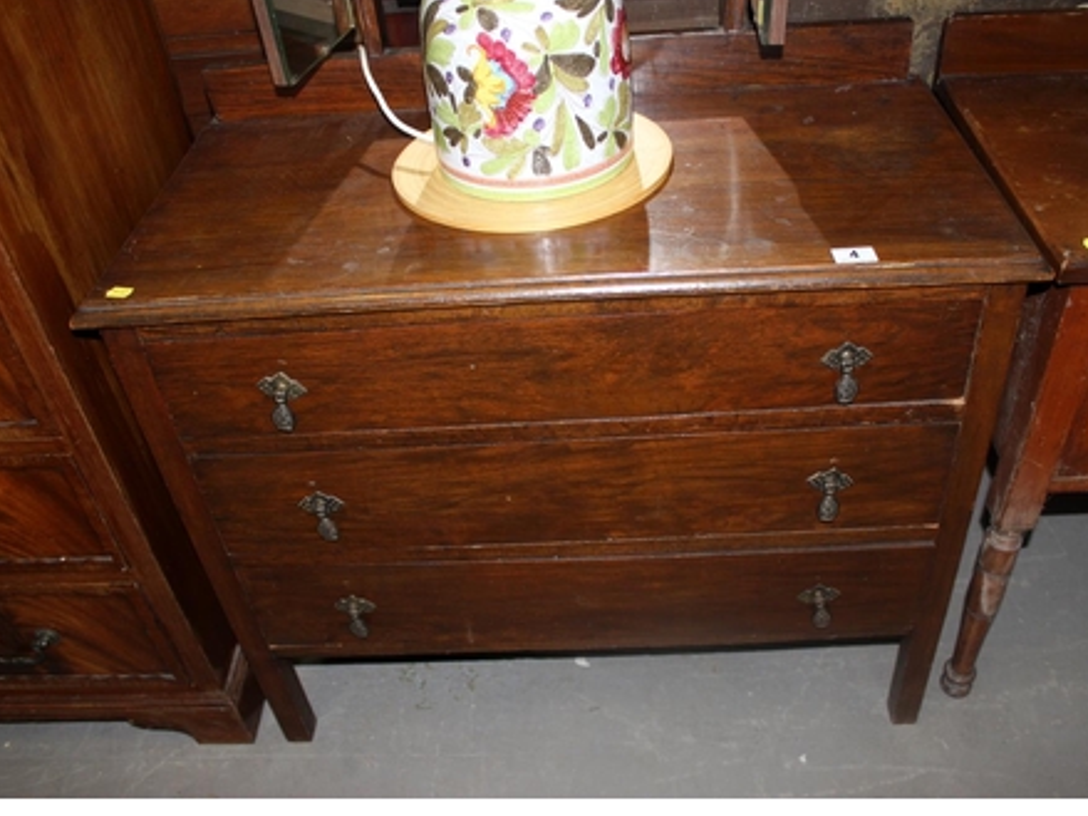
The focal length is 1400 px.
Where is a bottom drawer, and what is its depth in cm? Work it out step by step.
Location: (593, 603)
Edge pixels: (256, 613), (920, 589)
Span in pixels = sqrt((920 - 256)^2 + (613 - 589)^2) = 664 px
Real span ≈ 75.8 cm
Distance from the camera = focal length * real span / span in pixels = 1400 * 75.8 / 664 = 159.8 cm
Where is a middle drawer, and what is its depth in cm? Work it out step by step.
Location: (573, 492)
Edge pixels: (216, 507), (945, 477)
Span in pixels = sqrt((945 - 216)^2 + (507 - 477)^2) = 730 px
Real span ≈ 77.1 cm
Distance from the camera = focal length * real span / span in pixels = 1400 * 77.1 / 730 = 147.9 cm
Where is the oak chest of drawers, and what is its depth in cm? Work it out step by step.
Location: (581, 380)
Edge pixels: (142, 417), (1004, 350)
Span in pixels = sqrt((1004 - 142)^2 + (417 - 350)^2) = 865 px
Real span ≈ 88.5 cm
Distance from the camera = focal length * real span / span in pixels = 1400 * 88.5 / 865 = 143.2 cm
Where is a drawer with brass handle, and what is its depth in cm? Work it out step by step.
Location: (571, 368)
Edge pixels: (162, 390), (972, 338)
Span in pixels = sqrt((972 - 162)^2 + (390 - 338)^2) = 812 px
Real span ≈ 79.9 cm
Distance from the camera = focal length * real span / span in pixels = 1400 * 79.9 / 812 = 137.8 cm
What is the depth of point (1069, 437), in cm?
148.0
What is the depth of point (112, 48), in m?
1.493
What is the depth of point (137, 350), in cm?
137.5
